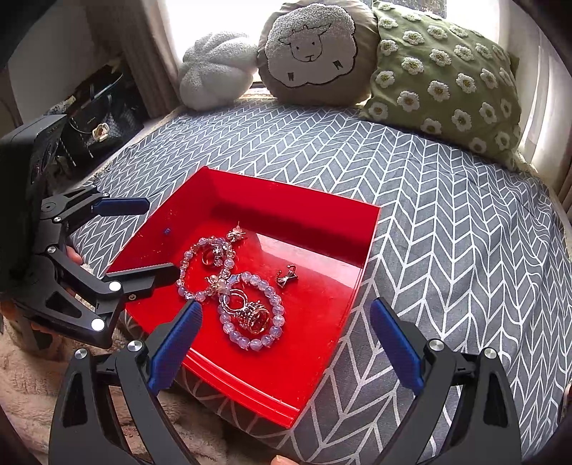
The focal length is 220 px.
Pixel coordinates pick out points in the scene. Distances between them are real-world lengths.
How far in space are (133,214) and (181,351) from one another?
0.160 metres

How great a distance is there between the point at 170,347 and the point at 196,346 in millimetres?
112

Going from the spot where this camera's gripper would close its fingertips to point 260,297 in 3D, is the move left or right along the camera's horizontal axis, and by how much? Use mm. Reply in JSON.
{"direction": "left", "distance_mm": 22}

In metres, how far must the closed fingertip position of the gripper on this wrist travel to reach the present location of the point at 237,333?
0.069

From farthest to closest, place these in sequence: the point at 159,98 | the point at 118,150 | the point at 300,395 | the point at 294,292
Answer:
the point at 159,98 > the point at 118,150 > the point at 294,292 > the point at 300,395

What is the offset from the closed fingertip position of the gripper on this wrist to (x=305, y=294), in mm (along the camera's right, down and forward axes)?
(17, 13, 59)

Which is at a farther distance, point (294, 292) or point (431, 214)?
point (431, 214)

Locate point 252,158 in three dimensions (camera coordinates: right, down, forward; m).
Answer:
(-0.052, -0.131, 0.344)

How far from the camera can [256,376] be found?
14.8 cm

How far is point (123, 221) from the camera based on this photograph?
293 millimetres

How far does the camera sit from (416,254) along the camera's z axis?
19.8 cm

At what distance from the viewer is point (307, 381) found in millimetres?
142

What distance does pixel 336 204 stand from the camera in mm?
191

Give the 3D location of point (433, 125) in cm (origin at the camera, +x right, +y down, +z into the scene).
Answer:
(29.3, -22.1, 31.8)

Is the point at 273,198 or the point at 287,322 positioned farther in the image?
the point at 273,198

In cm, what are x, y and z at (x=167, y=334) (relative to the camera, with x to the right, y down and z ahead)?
(-4.9, 4.1, 7.7)

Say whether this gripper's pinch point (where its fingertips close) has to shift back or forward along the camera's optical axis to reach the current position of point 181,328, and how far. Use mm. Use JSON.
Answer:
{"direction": "back", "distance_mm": 45}

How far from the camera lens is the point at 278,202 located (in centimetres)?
22.8

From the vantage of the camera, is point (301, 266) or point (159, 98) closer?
point (301, 266)

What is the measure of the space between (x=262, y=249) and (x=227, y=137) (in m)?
0.312

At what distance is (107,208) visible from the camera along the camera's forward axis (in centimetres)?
15.0

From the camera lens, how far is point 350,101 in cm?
44.8

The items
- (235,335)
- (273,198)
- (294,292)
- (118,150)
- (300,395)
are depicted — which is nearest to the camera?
(300,395)

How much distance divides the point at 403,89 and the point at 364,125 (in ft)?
0.399

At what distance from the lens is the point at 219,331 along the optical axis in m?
0.174

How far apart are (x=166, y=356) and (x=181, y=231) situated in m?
0.189

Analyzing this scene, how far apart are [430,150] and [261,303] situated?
375mm
